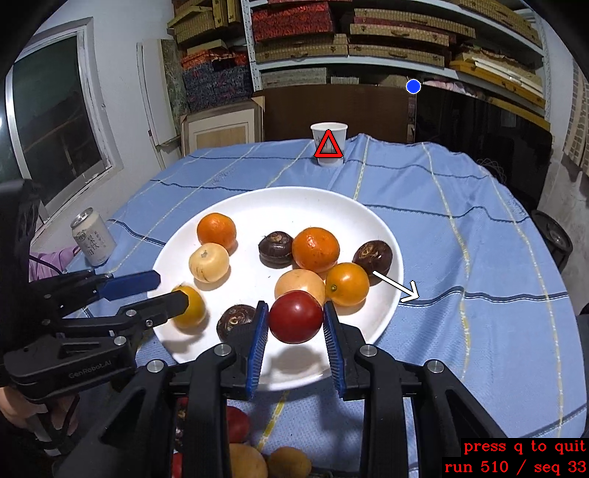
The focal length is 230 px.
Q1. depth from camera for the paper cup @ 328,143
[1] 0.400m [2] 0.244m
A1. 1

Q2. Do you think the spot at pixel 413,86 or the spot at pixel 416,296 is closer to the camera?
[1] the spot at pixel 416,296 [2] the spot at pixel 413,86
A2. 1

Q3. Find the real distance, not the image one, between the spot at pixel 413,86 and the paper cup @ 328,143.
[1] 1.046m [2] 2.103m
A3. 1

